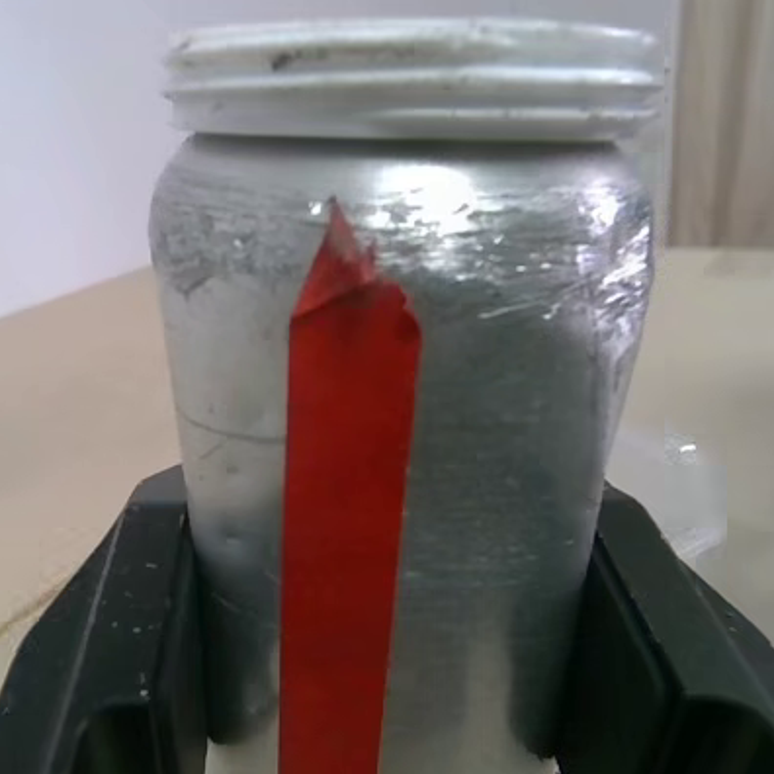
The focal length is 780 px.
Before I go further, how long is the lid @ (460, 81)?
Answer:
3.9 centimeters.
